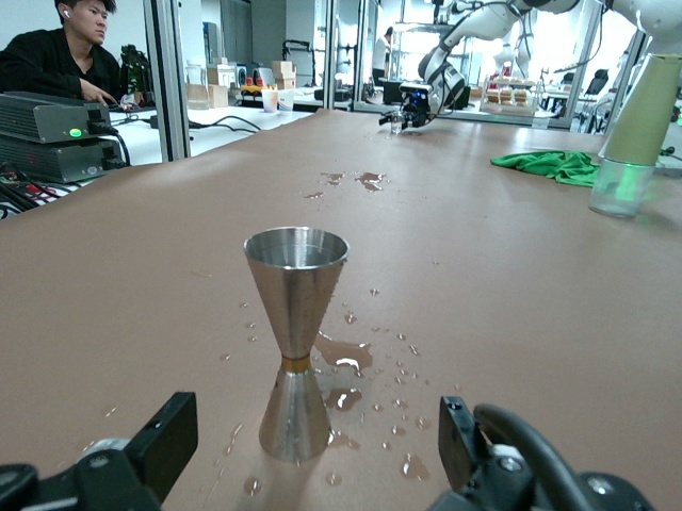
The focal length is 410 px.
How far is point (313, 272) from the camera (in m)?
0.169
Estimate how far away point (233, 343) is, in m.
0.307
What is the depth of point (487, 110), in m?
2.412
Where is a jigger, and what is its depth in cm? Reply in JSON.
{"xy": [296, 292], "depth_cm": 17.3}
